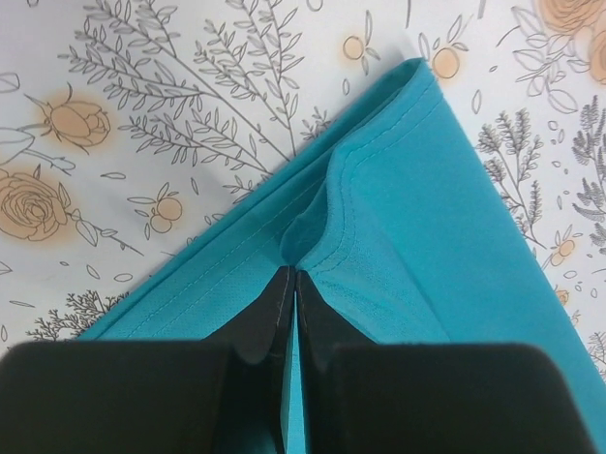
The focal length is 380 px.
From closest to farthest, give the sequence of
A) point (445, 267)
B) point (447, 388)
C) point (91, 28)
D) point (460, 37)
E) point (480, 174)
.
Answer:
point (447, 388) → point (91, 28) → point (460, 37) → point (480, 174) → point (445, 267)

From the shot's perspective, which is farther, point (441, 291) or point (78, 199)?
point (441, 291)

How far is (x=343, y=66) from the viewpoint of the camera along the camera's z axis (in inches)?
5.92

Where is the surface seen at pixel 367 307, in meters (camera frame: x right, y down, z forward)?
(0.033, 0.042, 0.197)

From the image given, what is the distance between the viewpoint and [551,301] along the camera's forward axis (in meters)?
0.228

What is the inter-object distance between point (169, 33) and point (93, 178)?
6.1 centimetres

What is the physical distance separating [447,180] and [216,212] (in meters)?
0.108

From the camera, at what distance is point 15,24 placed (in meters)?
0.120

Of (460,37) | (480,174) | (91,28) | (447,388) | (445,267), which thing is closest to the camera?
(447,388)

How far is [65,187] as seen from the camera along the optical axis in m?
0.142

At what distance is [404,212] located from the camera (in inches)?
7.23

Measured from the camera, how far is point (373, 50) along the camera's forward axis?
5.96 inches

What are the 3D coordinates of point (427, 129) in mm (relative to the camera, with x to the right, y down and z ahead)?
(54, -43, 167)

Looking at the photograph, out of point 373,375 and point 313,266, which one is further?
point 313,266

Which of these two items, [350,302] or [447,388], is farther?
[350,302]

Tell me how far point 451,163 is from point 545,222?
7.8cm

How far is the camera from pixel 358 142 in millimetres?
160

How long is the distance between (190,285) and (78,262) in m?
0.046

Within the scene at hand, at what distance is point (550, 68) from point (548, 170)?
0.051m

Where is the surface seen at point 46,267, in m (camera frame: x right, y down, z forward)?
(-0.105, 0.017, 0.151)

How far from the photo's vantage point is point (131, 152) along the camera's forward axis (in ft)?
0.469

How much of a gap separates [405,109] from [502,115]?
0.175ft

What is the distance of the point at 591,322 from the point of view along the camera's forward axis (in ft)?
0.840
